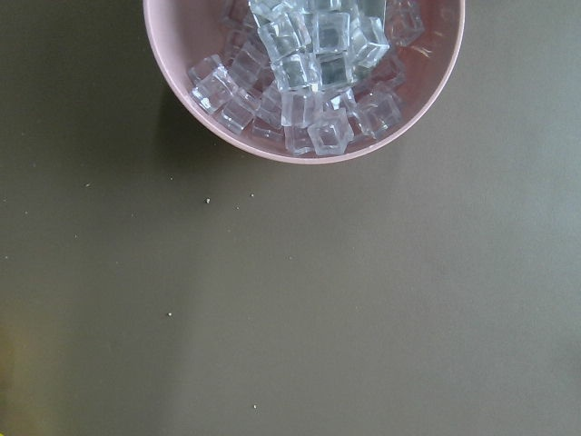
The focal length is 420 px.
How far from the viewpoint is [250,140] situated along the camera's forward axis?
11.52 inches

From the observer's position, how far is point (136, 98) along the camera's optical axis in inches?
13.64

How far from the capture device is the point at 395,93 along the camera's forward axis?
1.025ft

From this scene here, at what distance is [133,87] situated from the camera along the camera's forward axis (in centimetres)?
34.6

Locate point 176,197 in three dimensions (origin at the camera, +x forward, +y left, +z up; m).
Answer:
(0.349, 0.096, 0.016)

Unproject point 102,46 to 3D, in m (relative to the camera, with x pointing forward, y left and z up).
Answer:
(0.344, 0.156, 0.140)

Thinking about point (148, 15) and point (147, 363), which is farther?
point (147, 363)

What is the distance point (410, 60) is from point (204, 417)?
0.331m

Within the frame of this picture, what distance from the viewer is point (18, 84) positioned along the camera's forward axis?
34.0 centimetres

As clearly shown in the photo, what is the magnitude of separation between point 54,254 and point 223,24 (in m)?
0.230

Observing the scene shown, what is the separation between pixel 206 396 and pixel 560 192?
0.354 meters

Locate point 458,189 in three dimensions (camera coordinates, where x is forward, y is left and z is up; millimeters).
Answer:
(364, -145, 24)

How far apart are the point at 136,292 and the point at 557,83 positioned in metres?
0.406

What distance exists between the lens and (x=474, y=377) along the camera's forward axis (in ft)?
1.202

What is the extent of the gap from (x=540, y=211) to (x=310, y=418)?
10.59 inches

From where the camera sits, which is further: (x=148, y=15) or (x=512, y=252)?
(x=512, y=252)

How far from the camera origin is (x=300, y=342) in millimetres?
356

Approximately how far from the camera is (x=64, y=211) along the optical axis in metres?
0.343

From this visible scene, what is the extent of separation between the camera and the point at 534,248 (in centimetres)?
36.9

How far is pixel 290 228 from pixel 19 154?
0.228 metres
